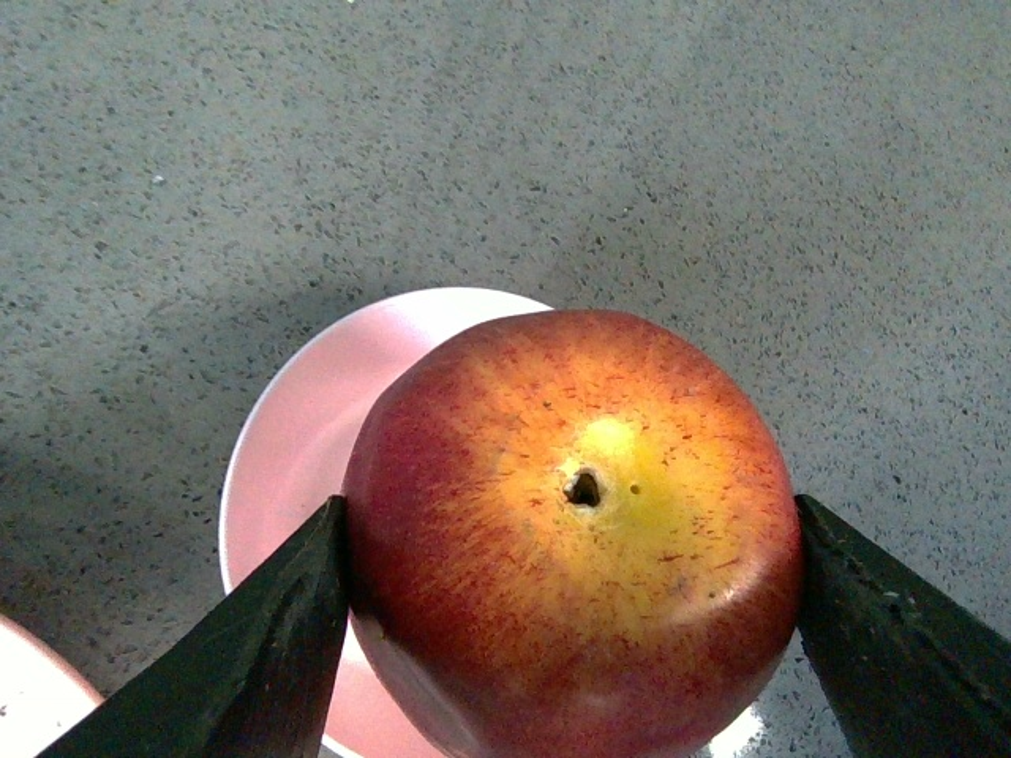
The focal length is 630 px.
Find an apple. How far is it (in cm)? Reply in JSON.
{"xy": [577, 564], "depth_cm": 8.0}
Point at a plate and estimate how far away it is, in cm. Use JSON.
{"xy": [43, 695], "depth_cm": 14.0}
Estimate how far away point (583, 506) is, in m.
0.09
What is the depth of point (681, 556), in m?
0.08
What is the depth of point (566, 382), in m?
0.09
